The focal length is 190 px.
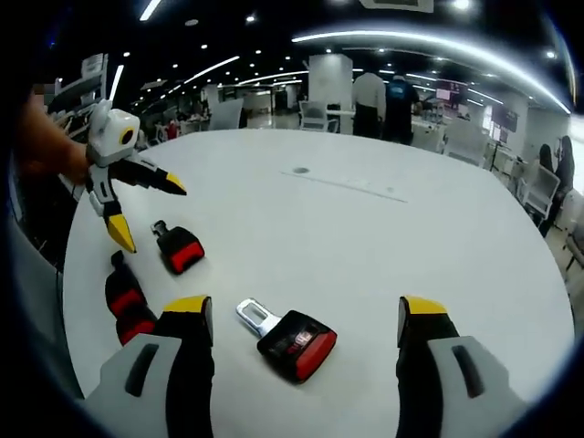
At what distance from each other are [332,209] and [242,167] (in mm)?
351

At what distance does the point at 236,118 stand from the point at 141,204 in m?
1.305

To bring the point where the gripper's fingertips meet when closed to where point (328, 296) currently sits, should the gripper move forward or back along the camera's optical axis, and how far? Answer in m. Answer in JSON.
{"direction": "forward", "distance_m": 0.068}

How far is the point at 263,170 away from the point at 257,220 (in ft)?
0.840

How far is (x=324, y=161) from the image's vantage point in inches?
23.52

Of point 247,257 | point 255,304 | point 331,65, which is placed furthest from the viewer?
point 331,65

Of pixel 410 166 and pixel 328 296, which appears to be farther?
pixel 410 166

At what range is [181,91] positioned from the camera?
14.358ft

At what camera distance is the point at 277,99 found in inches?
197.13

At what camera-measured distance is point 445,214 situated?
32.3 cm

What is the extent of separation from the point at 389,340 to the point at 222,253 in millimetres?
232

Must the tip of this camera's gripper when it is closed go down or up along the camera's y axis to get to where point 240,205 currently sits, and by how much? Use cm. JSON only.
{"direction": "up", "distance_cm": 8.1}

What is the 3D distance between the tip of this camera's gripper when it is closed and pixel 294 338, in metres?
0.034

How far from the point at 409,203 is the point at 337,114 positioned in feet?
8.603

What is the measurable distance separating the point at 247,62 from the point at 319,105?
4.429m

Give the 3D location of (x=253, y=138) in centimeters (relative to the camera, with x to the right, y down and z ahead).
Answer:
(-24.8, -43.1, 99.7)

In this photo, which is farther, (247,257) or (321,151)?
(321,151)

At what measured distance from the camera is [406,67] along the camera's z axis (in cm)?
344.0

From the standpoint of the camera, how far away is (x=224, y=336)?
0.151 metres

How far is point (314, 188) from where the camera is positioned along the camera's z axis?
0.422 m

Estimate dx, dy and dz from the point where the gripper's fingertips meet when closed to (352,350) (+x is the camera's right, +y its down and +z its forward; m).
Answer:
(0.045, 0.060, 0.012)

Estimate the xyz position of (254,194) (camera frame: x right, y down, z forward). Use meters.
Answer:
(-0.093, -0.044, 0.402)

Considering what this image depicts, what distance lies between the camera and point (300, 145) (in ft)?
2.632

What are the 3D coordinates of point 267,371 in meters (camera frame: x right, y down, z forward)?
(-0.025, 0.133, 0.123)

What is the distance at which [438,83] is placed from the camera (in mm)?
3206

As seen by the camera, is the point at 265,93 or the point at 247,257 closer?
the point at 247,257

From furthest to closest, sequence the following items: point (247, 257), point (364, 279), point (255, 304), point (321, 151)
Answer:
point (321, 151) > point (247, 257) > point (364, 279) > point (255, 304)
